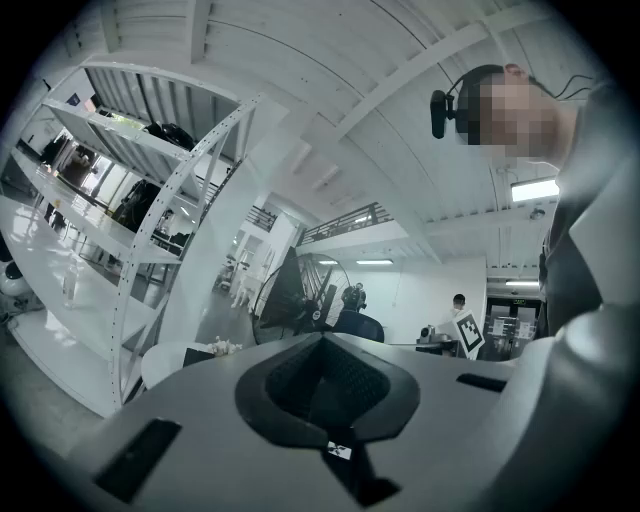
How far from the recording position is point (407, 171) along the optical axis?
5.126 ft

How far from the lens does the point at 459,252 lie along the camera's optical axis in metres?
2.31

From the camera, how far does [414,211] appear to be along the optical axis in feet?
6.93

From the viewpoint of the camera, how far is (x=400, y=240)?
2698mm

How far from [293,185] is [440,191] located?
18.829 feet

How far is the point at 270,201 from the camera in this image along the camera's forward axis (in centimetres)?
642.4

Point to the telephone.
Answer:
(199, 355)

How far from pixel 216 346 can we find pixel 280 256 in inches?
97.89

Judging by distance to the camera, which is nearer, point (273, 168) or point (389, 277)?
point (273, 168)

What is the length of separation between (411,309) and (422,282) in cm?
63.0

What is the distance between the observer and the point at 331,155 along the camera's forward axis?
1.53 m

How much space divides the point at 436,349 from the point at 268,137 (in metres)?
1.53

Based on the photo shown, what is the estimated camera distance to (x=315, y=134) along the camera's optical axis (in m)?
1.34

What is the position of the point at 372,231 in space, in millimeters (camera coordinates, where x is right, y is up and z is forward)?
(1215, 584, 3305)

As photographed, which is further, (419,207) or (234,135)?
(419,207)

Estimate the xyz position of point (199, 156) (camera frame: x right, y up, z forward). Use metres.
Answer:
(-0.476, 0.402, 0.442)

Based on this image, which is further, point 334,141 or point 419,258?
point 419,258

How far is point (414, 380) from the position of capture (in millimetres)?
49
